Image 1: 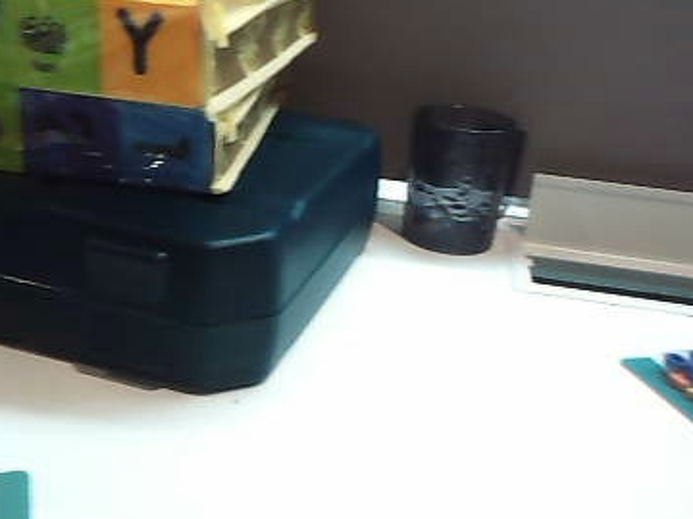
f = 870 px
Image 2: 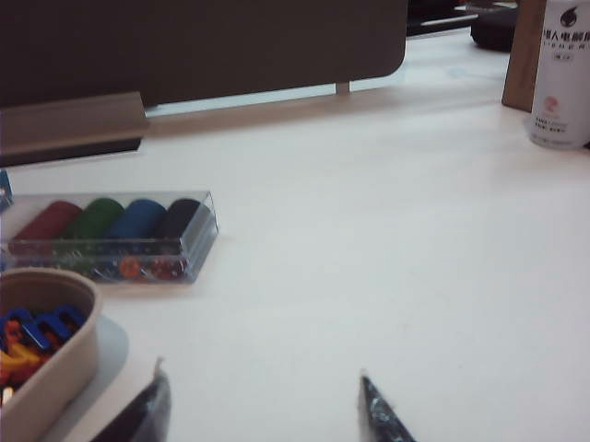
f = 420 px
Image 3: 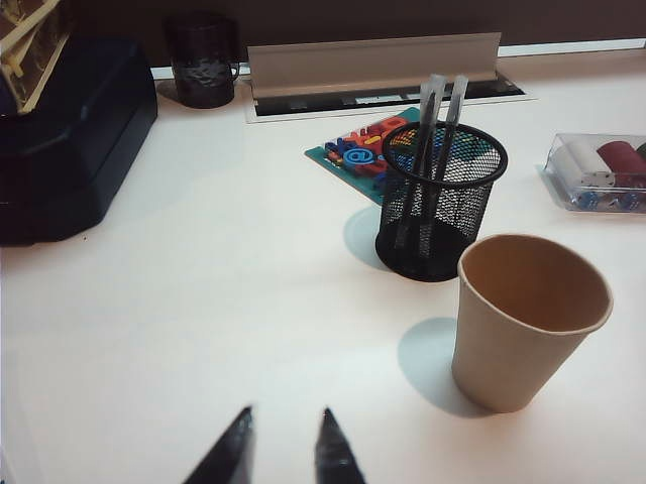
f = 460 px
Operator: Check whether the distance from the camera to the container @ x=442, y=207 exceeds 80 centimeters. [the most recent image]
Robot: nope
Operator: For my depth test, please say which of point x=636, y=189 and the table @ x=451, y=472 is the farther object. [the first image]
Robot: It would be point x=636, y=189.
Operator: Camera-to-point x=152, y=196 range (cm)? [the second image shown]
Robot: Roughly 38.2 centimeters from the viewpoint.
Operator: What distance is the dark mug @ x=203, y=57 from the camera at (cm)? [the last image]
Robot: Approximately 56.5 centimeters.
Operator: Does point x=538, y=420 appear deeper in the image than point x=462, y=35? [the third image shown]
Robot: nope
